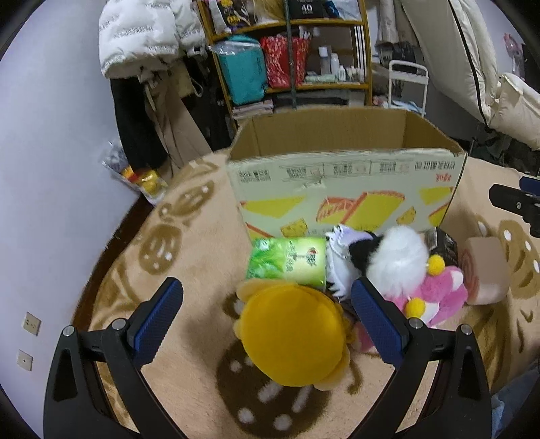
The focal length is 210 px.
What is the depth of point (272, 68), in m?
0.742
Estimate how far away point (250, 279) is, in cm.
17.8
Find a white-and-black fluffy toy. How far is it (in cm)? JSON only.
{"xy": [395, 260], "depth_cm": 11.7}
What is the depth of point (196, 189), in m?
0.377
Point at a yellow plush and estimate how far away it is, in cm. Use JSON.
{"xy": [294, 338], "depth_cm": 13.0}
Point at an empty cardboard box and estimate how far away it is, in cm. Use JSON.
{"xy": [344, 182], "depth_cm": 17.3}
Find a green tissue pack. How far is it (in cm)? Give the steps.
Location: (287, 260)
Edges: (251, 253), (325, 263)
Apparent size = √((325 - 251)² + (263 - 253)²) = 75 px
Physical size ≈ 7.3 cm
Depth = focal length × physical size / apparent size = 210 × 7.3 / 75 = 20.4 cm
